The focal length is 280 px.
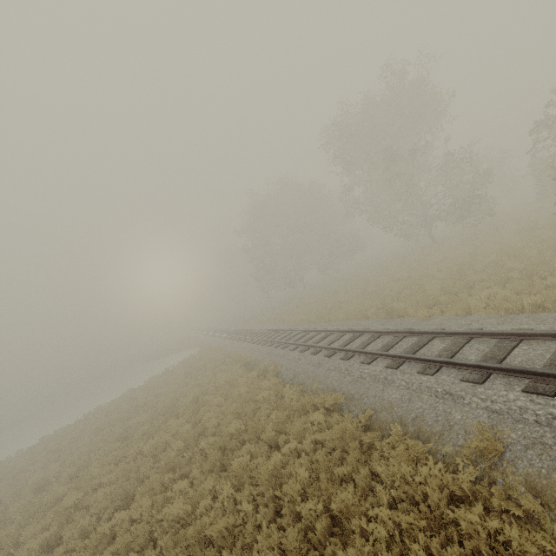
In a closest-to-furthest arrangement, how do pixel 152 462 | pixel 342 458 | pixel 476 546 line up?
1. pixel 476 546
2. pixel 342 458
3. pixel 152 462

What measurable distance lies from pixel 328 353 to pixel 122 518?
862cm

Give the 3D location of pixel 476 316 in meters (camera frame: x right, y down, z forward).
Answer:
(6.82, 1.33, 9.55)

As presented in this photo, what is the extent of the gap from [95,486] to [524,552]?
1382 cm

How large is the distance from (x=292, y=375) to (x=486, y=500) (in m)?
8.41

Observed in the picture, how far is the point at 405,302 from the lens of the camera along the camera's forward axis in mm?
15617

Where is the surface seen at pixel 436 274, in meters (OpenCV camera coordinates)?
(9.75, -0.19, 17.09)

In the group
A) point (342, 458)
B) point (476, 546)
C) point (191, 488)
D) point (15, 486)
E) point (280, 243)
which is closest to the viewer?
point (476, 546)

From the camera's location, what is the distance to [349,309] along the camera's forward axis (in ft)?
61.5

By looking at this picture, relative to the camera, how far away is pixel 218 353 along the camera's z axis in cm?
2477

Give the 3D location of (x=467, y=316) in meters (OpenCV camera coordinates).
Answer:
(6.73, 1.37, 9.85)

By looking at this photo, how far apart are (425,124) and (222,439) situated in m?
28.4

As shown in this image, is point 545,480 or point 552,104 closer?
point 545,480

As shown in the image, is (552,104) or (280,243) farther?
(280,243)

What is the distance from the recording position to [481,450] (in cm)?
449

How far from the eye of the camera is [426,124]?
1056 inches

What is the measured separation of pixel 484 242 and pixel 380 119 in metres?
14.9

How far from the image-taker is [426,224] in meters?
28.4

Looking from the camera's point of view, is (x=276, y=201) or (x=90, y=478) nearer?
(x=90, y=478)

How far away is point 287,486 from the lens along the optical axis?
588 cm

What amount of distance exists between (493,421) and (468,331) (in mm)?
3347
